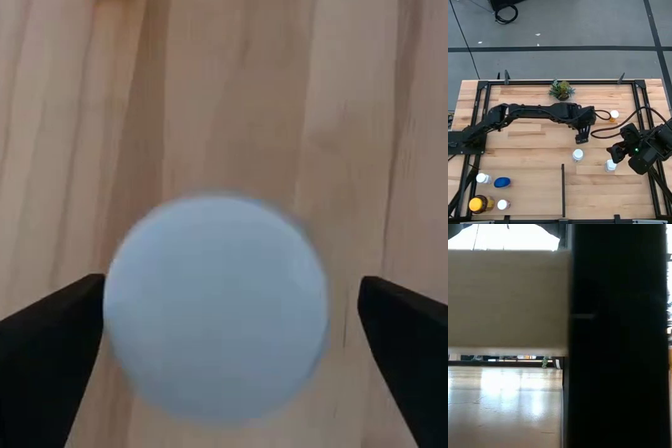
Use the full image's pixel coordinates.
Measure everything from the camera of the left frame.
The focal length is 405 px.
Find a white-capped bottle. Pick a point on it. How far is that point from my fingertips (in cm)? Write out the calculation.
Where the fingertips would meet: at (241, 298), depth: about 11.0 cm
White-capped bottle: at (217, 305), depth: about 8.5 cm
Ahead = object depth - fingertip depth = 8.5 - 11.0 = -2.5 cm
Right of the fingertips: about -0.7 cm
Down from the fingertips: about -0.3 cm
Distance = sqrt(ahead^2 + right^2 + down^2) = sqrt((-2.5)^2 + (-0.7)^2 + (-0.3)^2) = 2.6 cm
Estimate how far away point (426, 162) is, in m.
0.20
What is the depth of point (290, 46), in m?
0.21
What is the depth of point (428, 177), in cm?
20.2
